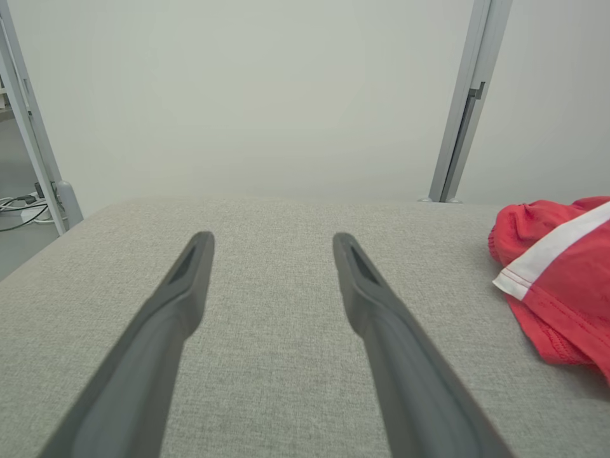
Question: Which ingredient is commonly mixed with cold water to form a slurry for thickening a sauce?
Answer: Cornstarch

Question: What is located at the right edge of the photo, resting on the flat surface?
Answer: It is a crumpled piece of red fabric with a white stripe, which appears to be a garment.

Question: Does point (181, 182) appear deeper in the image than the garment near (602, 279)?
Answer: yes

Question: If you stretched a string from point (112, 116) straight to point (181, 182), how long would it be?
Answer: 8.6 in

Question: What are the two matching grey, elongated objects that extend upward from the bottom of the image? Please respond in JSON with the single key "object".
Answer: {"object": "gripper fingers"}

Question: Is point (199, 428) nearer than 10 in to the camera or not?
Answer: yes

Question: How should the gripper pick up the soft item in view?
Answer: It should pinch a raised fold of the fabric gently between its fingers and lift slowly so that the cloth does not slip or snag.

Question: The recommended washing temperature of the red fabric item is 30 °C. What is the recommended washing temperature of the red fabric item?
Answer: The recommended washing temperature of the red fabric item is 30 °C.

